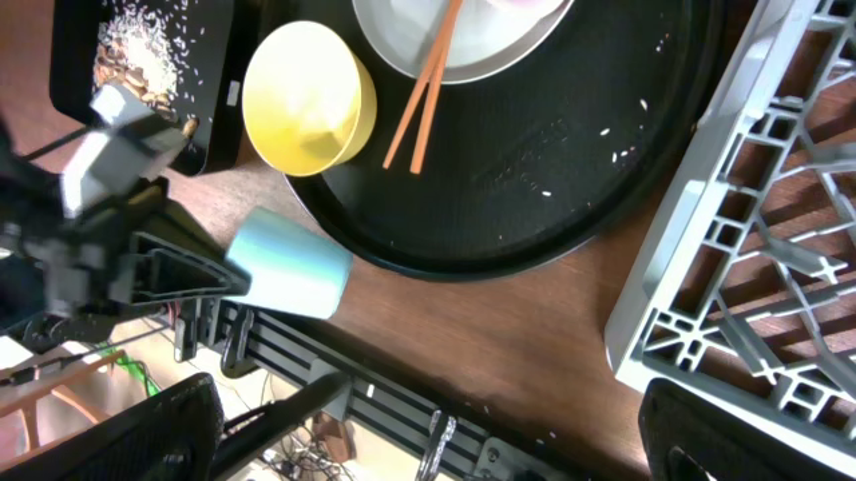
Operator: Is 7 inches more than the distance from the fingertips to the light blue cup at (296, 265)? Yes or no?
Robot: No
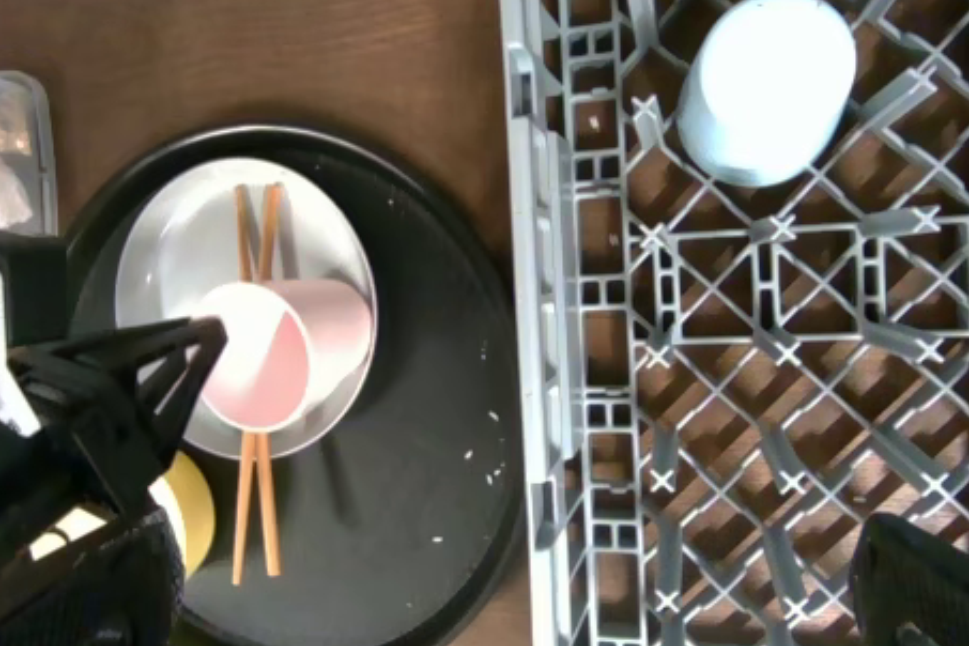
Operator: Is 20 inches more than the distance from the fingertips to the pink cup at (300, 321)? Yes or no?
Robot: Yes
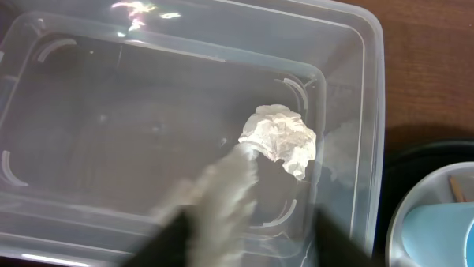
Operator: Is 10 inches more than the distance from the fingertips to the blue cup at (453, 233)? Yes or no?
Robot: Yes
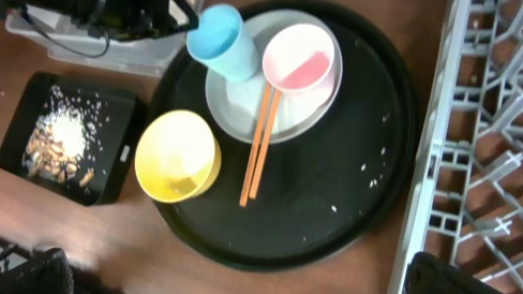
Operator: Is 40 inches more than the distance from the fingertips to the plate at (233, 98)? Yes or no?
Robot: Yes
